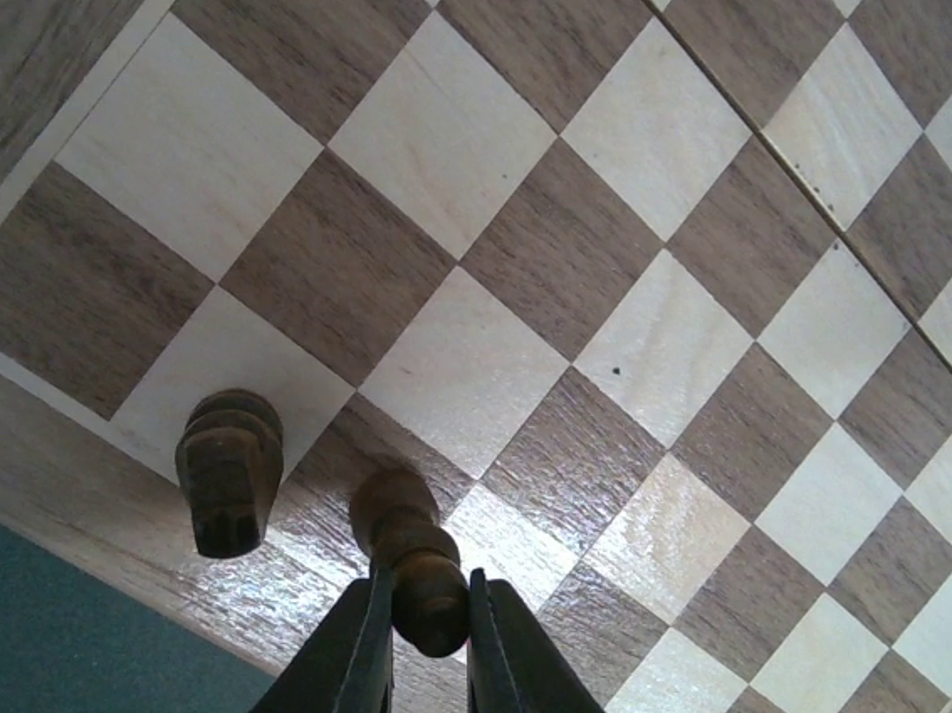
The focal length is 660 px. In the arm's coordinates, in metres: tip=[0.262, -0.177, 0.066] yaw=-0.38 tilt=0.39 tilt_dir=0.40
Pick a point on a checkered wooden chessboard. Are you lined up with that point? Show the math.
Checkered wooden chessboard: pixel (598, 250)
Spot straight below the gripper: (431, 612)
Gap right in the image ≈ 0.042 m
Gap up in the image ≈ 0.052 m
Image right, in the arm's axes = (cos(yaw), sin(yaw)) = (cos(-0.38), sin(-0.38)) = (0.929, -0.371)
Image up, in the arm's axes = (-sin(yaw), cos(yaw)) = (0.371, 0.929)
Move = gap right · image right + gap up · image up = 0.042 · (0.929, -0.371) + 0.052 · (0.371, 0.929) = (0.058, 0.033) m
Target = tip + move = (0.262, -0.177) + (0.058, 0.033) = (0.320, -0.144) m
Distance to move = √(0.058² + 0.033²) = 0.067 m
Lined up (within 0.02 m)? 0.067 ≥ 0.02, so no
